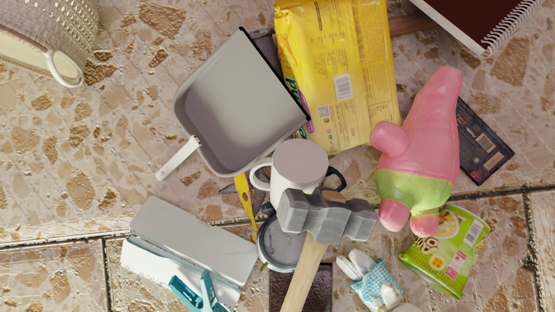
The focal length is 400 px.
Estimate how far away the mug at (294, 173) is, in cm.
55.7
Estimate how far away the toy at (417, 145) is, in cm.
53.9
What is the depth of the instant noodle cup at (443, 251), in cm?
57.2
